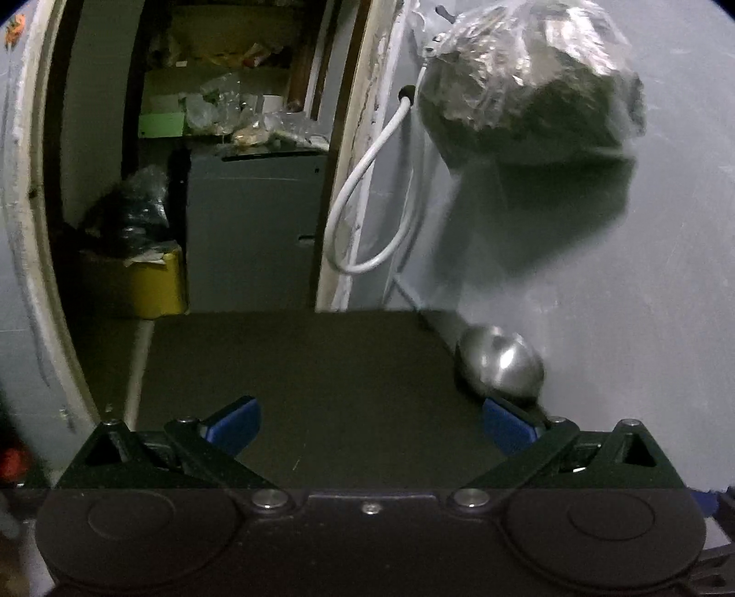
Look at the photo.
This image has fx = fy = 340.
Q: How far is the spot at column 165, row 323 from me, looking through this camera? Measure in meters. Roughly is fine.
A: 0.40 meters
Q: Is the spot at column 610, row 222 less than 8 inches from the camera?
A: nope
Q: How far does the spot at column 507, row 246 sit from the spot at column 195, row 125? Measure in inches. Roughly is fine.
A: 59 inches
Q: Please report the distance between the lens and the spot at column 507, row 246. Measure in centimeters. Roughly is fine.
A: 47 centimeters
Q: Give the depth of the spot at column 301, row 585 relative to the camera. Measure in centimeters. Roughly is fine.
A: 4 centimeters
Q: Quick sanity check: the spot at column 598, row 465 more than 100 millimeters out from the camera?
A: nope
